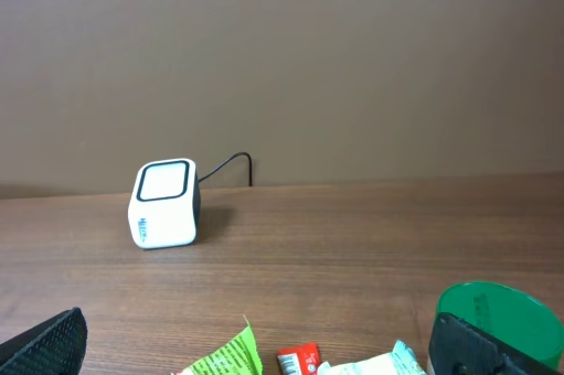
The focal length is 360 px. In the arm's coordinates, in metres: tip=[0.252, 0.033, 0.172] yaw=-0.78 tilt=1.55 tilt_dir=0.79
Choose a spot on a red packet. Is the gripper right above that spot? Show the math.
Red packet: pixel (299, 359)
Spot straight below the gripper: below the picture
Offset right in the picture: about 0.013 m
Offset up in the picture: about 0.142 m
Picture right, in the arm's axes = (cos(yaw), sin(yaw)) = (cos(-0.78), sin(-0.78)) = (0.711, -0.703)
Picture up, in the arm's axes = (-sin(yaw), cos(yaw)) = (0.703, 0.711)
Move = offset right * picture right + offset up * picture up = 0.013 * (0.711, -0.703) + 0.142 * (0.703, 0.711) = (0.109, 0.092) m
Target = tip + move = (0.252, 0.033) + (0.109, 0.092) = (0.361, 0.125) m
Length of the move = sqrt(0.109^2 + 0.092^2) = 0.143 m
Lined up (within 0.02 m)? 0.143 >= 0.02, so no
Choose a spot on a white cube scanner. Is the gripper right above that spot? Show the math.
White cube scanner: pixel (165, 203)
Spot straight below the gripper: below the picture
Offset right in the picture: about -0.144 m
Offset up in the picture: about 0.361 m
Picture right, in the arm's axes = (cos(yaw), sin(yaw)) = (cos(-0.78), sin(-0.78)) = (0.711, -0.703)
Picture up, in the arm's axes = (-sin(yaw), cos(yaw)) = (0.703, 0.711)
Move = offset right * picture right + offset up * picture up = -0.144 * (0.711, -0.703) + 0.361 * (0.703, 0.711) = (0.151, 0.358) m
Target = tip + move = (0.252, 0.033) + (0.151, 0.358) = (0.403, 0.391) m
Length of the move = sqrt(0.151^2 + 0.358^2) = 0.389 m
Lined up (within 0.02 m)? 0.389 >= 0.02, so no
